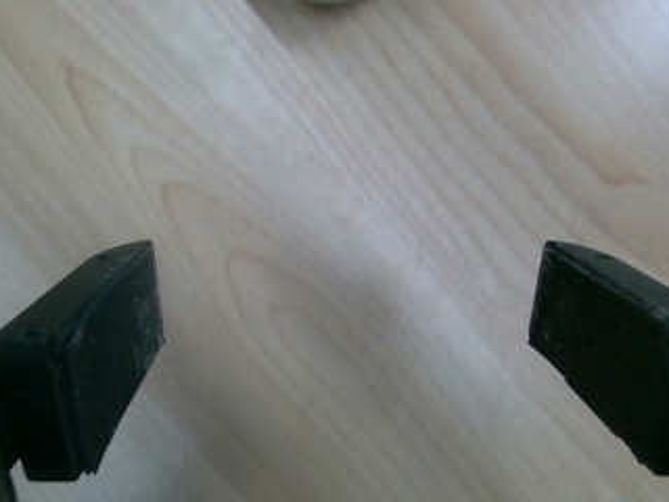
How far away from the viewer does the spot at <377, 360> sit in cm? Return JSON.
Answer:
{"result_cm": 14.7}
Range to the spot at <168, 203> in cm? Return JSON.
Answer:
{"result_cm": 14.0}
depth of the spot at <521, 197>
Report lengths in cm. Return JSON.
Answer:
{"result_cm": 15.9}
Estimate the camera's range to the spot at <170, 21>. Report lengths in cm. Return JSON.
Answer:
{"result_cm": 14.3}
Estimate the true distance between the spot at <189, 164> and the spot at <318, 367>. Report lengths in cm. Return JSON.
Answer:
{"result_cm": 7.6}
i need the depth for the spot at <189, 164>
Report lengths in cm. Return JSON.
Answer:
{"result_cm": 14.2}
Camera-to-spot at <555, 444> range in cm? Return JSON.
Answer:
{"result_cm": 15.5}
